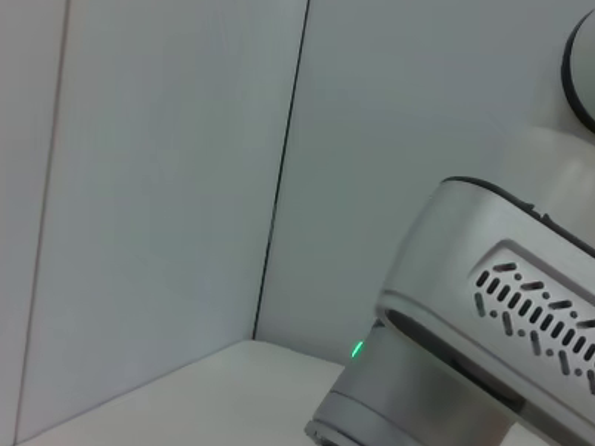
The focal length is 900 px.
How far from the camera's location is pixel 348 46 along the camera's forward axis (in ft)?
3.121

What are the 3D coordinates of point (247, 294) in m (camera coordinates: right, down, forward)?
(-0.054, 0.077, 0.975)

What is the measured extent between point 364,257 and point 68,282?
38.6 centimetres

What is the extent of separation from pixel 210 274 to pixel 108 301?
0.178 m

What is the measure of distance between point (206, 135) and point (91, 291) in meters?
0.191

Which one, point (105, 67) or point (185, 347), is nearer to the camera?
point (105, 67)

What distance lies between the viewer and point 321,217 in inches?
38.41

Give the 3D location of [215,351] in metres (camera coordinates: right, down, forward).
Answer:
(-0.085, 0.134, 0.932)

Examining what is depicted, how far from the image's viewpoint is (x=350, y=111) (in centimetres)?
95.7

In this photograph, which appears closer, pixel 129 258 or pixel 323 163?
pixel 129 258

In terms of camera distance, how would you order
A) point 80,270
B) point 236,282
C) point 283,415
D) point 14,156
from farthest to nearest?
point 236,282
point 283,415
point 80,270
point 14,156

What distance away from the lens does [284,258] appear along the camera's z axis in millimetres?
993

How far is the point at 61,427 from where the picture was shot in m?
0.696

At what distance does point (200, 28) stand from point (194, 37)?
1.2 cm

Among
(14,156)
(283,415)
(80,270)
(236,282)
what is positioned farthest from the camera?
(236,282)

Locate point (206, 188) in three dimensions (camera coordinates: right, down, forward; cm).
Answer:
(-8.4, -3.2, 83.1)

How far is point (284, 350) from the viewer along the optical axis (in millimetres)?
989

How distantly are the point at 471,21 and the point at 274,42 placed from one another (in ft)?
0.651

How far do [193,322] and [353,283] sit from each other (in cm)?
19.3

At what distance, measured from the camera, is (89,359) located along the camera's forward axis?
713 millimetres

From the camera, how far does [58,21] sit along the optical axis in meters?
0.586

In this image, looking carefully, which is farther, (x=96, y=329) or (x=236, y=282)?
(x=236, y=282)

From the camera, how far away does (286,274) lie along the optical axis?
99.4 centimetres
